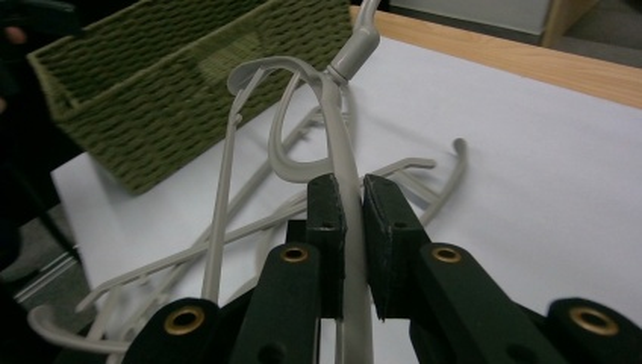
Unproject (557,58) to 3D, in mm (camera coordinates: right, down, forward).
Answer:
(294, -152, 404)

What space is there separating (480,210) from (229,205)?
242 mm

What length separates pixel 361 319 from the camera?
3.12 inches

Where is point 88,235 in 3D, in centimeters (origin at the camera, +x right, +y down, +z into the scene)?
(-26.7, 6.2, 37.6)

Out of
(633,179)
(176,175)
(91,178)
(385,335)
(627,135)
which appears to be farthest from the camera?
(91,178)

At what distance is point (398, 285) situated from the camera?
0.074m

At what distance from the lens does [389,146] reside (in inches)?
13.98

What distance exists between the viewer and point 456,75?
1.324 feet

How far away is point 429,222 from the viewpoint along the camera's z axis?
283 mm

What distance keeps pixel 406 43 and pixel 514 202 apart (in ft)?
1.061

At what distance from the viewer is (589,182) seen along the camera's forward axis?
275mm

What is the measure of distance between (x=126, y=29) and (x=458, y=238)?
56.6 centimetres

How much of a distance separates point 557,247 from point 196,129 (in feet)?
1.255

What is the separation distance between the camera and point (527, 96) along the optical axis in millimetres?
353

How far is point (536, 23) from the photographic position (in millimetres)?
1256

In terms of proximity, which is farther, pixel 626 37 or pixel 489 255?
pixel 626 37

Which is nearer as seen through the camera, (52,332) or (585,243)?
(585,243)

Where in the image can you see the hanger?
[338,129]

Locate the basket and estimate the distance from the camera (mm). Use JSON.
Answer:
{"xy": [174, 75], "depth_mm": 357}
